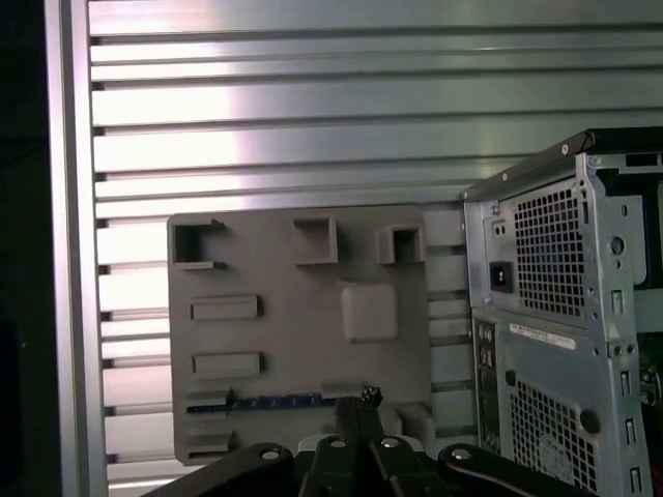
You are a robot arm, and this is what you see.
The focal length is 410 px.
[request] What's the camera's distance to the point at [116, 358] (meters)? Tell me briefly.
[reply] It's roughly 0.342 m from the lens.
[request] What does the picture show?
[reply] A black gripper is over a grey fixture tray on a ribbed metal surface, next to an open computer case.
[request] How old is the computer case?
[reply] The photo can't show how old the computer case is.
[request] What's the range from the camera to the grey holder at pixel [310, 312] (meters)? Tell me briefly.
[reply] About 0.343 m.
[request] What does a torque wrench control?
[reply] How tightly a fastener is turned
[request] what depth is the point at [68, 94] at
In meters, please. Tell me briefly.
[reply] Maybe 0.344 m.
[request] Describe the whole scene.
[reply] A grey tray with raised slots and holders lies on a ribbed metal surface, with a long, thin dark blue strip resting in one pair of holders. To its right is an open metal computer case with mesh vents. Black gripper parts reach in from the bottom edge, and the far left is dark.
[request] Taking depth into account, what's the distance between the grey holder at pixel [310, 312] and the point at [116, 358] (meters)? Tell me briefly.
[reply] About 0.168 m.
